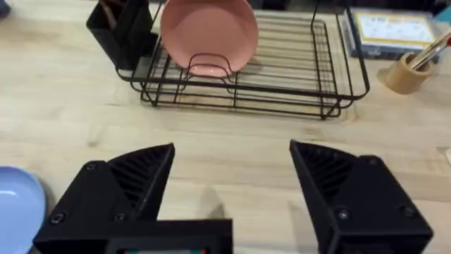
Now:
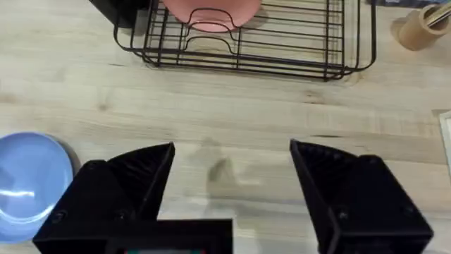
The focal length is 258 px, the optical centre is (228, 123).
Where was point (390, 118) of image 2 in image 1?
[395, 155]
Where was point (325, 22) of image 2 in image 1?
[316, 69]
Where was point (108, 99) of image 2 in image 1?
[99, 136]
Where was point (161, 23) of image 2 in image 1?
[161, 70]
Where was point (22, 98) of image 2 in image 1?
[9, 135]
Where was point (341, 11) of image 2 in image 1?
[329, 61]
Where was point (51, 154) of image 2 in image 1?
[24, 192]
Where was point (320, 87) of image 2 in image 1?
[318, 125]
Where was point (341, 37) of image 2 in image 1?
[332, 81]
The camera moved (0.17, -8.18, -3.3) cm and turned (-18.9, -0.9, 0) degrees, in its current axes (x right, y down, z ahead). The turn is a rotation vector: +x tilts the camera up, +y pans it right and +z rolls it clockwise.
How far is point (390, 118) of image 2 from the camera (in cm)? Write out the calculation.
Match in image 1: (395, 155)
Lens distortion: small
With the camera's turn undone = (395, 155) rotated by (18.9, 0.9, 0) degrees = (403, 69)
Shift in y = 69 - 118 = -49 px
Pixels from centre = 69 - 123 = -54 px
Depth = (focal length × move down - pixels from centre × move ahead) / shift = (258 × (-8.18) - (-54) × (-3.3)) / (-49) = (-2110.44 - 178.2) / (-49) = -2288.64 / (-49) = 46.7 cm
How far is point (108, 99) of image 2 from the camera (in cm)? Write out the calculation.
Match in image 1: (99, 136)
Lens distortion: small
With the camera's turn undone = (99, 136) rotated by (18.9, 0.9, 0) degrees = (99, 49)
Shift in y = 49 - 99 = -50 px
Pixels from centre = 49 - 123 = -74 px
Depth = (focal length × move down - pixels from centre × move ahead) / shift = (258 × (-8.18) - (-74) × (-3.3)) / (-50) = (-2110.44 - 244.2) / (-50) = -2354.64 / (-50) = 47.1 cm
